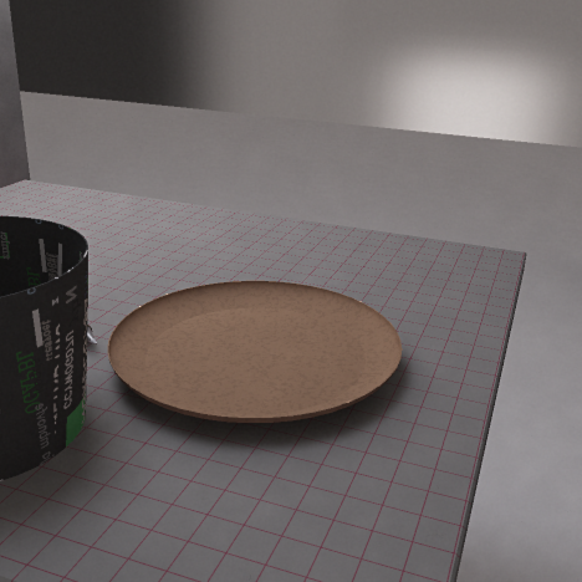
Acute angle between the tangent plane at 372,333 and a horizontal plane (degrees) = 22
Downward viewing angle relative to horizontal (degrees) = 24
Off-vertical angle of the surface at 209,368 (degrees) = 90
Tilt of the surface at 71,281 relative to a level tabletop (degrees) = 85
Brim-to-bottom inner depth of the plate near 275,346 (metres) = 0.017
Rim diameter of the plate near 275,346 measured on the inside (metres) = 0.252
